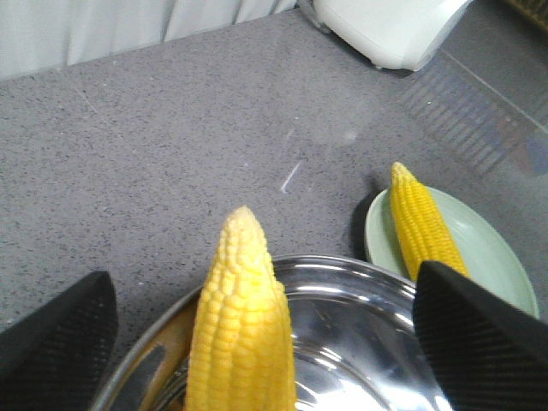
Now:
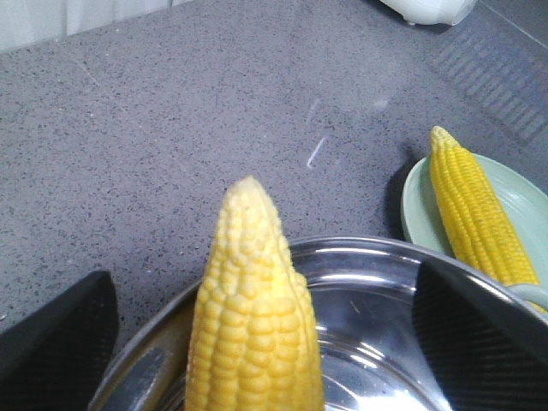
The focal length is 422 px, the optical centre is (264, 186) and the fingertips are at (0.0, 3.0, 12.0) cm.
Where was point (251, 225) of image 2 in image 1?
[245, 243]
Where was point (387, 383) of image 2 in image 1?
[344, 381]
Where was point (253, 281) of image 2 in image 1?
[246, 285]
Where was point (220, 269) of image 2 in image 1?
[220, 276]
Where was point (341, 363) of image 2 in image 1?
[305, 364]
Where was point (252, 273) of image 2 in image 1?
[245, 279]
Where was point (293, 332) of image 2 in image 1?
[274, 324]
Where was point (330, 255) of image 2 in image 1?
[302, 270]
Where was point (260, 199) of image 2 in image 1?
[252, 224]
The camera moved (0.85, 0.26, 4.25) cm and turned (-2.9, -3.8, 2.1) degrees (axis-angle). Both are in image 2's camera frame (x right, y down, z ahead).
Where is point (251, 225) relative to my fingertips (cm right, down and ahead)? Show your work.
Match in image 1: (245, 243)
Lens distortion: small
With the camera's turn undone = (245, 243) rotated by (2.9, 3.8, -2.1) degrees = (275, 221)
Parallax in x = 275 − 251 = 24 px
Pixels from centre = 275 − 264 = 11 px
Depth = (focal length × move right − pixels from centre × move ahead) / parallax = (422 × 0.85 − 11 × 4.25) / 24 = (358.7 − 46.75) / 24 = 311.95 / 24 = 13.0 cm
Right of the camera = (x − centre x) × depth / focal length = (251 − 264) × 13.0 / 422 = -0.4 cm
Down from the camera = (y − centre y) × depth / focal length = (225 − 186) × 13.0 / 422 = 1.2 cm
From the fingertips = (right, down, depth) − fingertips = (-0.4, 1.2, 13.0) − (0.0, 3.0, 12.0) = (-0.4, -1.8, 1.0) cm
Between the fingers? no
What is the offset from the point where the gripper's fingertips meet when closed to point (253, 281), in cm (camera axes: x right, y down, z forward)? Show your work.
Match in image 1: (246, 285)
Lens distortion: small
With the camera's turn undone = (246, 285) rotated by (2.9, 3.8, -2.1) degrees = (277, 263)
Parallax in x = 277 − 253 = 24 px
Pixels from centre = 277 − 264 = 13 px
Depth = (focal length × move right − pixels from centre × move ahead) / parallax = (422 × 0.85 − 13 × 4.25) / 24 = (358.7 − 55.25) / 24 = 303.45 / 24 = 12.6 cm
Right of the camera = (x − centre x) × depth / focal length = (253 − 264) × 12.6 / 422 = -0.3 cm
Down from the camera = (y − centre y) × depth / focal length = (281 − 186) × 12.6 / 422 = 2.8 cm
From the fingertips = (right, down, depth) − fingertips = (-0.3, 2.8, 12.6) − (0.0, 3.0, 12.0) = (-0.3, -0.2, 0.6) cm
Between the fingers? maybe
